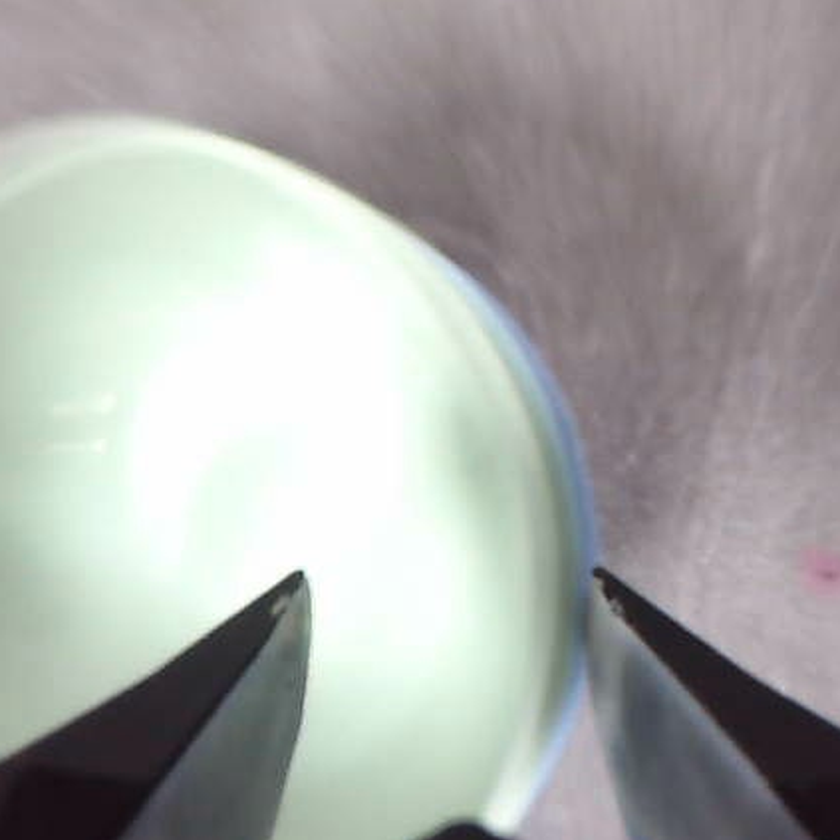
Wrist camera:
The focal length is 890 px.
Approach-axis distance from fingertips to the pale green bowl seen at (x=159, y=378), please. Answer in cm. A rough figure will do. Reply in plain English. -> Moving straight along its axis, the tool tip reaches the level of the pale green bowl seen at (x=159, y=378) after 8 cm.
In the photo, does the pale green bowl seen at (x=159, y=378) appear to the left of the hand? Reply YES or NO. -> YES
